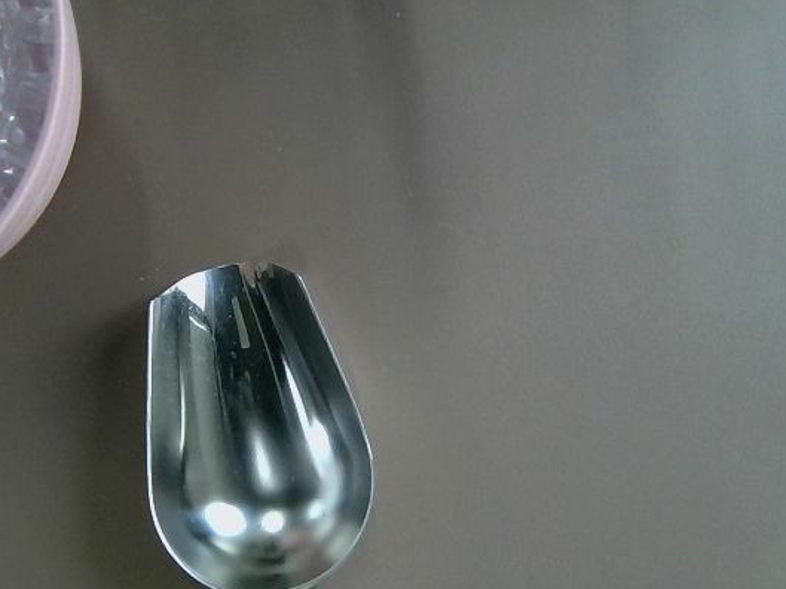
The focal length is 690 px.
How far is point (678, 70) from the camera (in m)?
0.334
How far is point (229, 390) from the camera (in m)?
0.316
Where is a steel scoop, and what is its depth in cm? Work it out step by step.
Position in the image: (259, 451)
Edges: (149, 487), (372, 487)
Size in the image = 372 − 149 = 223 px
Real size ≈ 9.8 cm
Depth = focal length × real size ÷ size in the image = 690 × 9.8 ÷ 223 = 30.3 cm
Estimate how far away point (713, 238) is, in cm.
34.1
